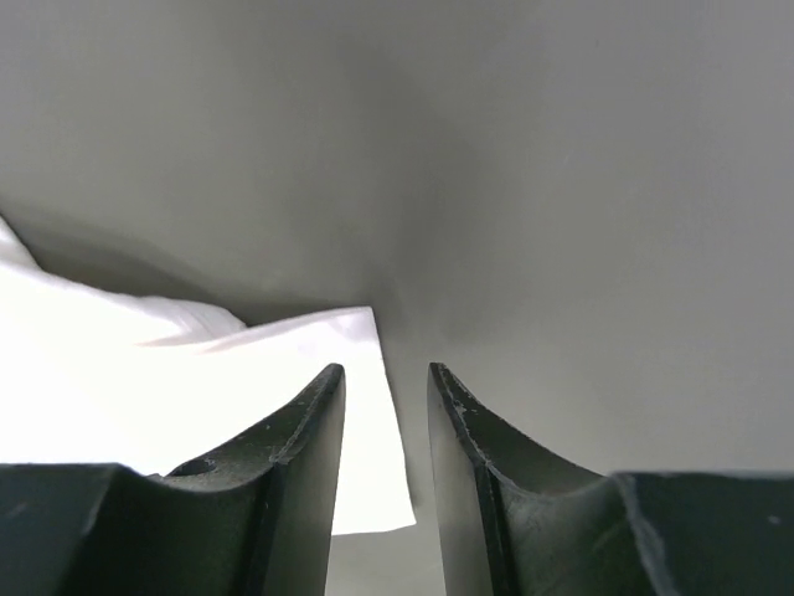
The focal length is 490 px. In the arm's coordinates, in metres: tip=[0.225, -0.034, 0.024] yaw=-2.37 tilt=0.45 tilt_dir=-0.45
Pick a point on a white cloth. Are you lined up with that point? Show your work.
White cloth: pixel (142, 384)
Spot straight below the gripper: (393, 341)
Error right in the picture ≈ -0.091 m
Error up in the picture ≈ -0.020 m
Picture right, in the arm's axes = (cos(yaw), sin(yaw)) = (cos(-2.37), sin(-2.37)) = (-0.717, -0.697)
Picture up, in the arm's axes = (-sin(yaw), cos(yaw)) = (0.697, -0.717)
Move = error right × picture right + error up × picture up = -0.091 × (-0.717, -0.697) + (-0.020) × (0.697, -0.717) = (0.051, 0.078) m
New position = tip + move = (0.225, -0.034) + (0.051, 0.078) = (0.276, 0.044) m
Length of the move = √(0.051² + 0.078²) = 0.093 m
Lined up (within 0.02 m)? 0.093 ≥ 0.02, so no
